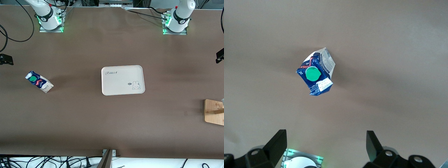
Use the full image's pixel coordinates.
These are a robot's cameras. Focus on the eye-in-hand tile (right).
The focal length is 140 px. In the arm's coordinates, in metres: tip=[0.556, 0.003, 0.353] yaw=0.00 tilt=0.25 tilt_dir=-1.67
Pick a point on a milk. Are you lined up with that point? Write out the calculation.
Milk: at (316, 72)
Going straight down, the gripper lands at: (335, 66)
Offset right in the image ≈ -0.037 m
Offset up in the image ≈ 0.031 m (as if seen from straight overhead; perspective puts the point's pixel below the landing spot)
Image right, in the arm's axes = (cos(yaw), sin(yaw)) = (cos(0.00), sin(0.00)) = (1.000, 0.000)
Image up, in the arm's axes = (-sin(yaw), cos(yaw)) = (0.000, 1.000)
Move = offset right × image right + offset up × image up = -0.037 × (1.000, 0.000) + 0.031 × (0.000, 1.000) = (-0.037, 0.031) m
Target = tip + move = (0.556, 0.003) + (-0.037, 0.031) = (0.519, 0.034) m
Length of the move = √((-0.037)² + 0.031²) = 0.048 m
Lined up (within 0.02 m)? 0.048 ≥ 0.02, so no
